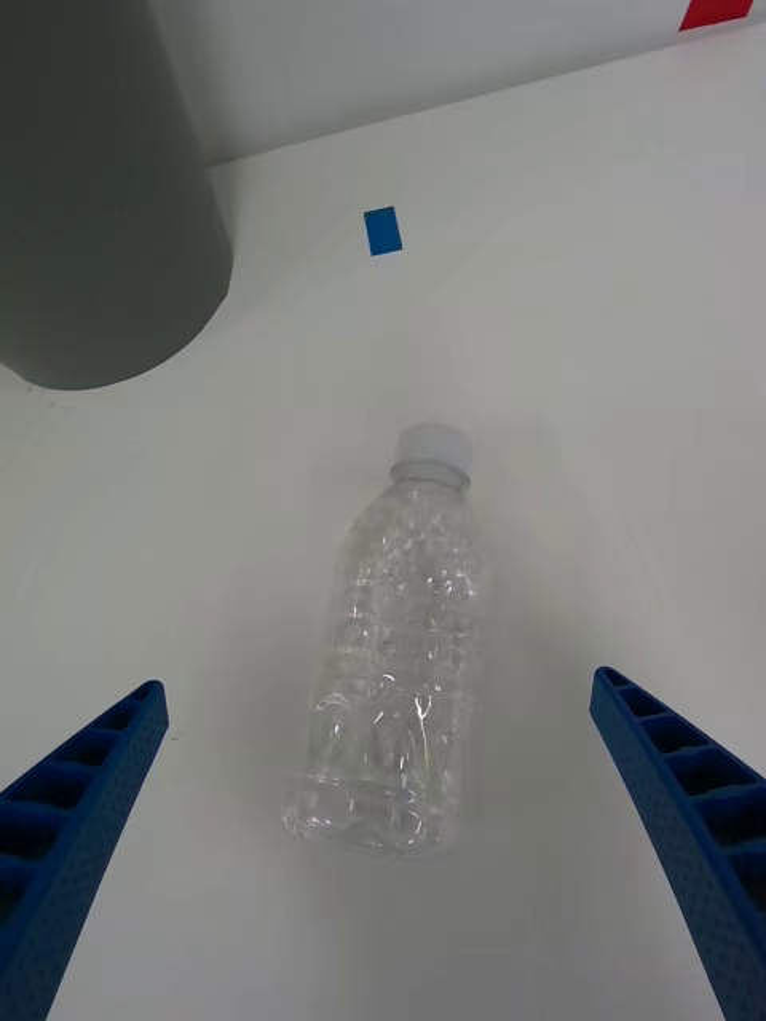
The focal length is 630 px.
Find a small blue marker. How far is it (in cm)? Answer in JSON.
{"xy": [382, 228], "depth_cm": 37.7}
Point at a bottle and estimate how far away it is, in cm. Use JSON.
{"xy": [394, 693], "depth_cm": 21.7}
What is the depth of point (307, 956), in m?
0.227
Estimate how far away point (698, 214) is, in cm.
34.6
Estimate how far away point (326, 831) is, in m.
0.196
